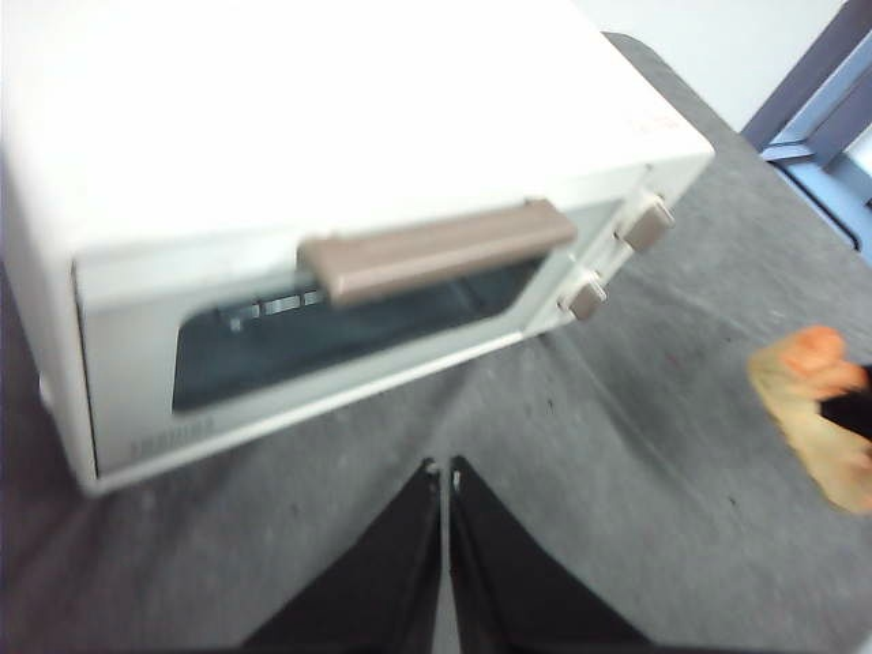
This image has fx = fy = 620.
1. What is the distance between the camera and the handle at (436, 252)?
About 255 mm
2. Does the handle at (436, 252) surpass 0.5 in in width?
Yes
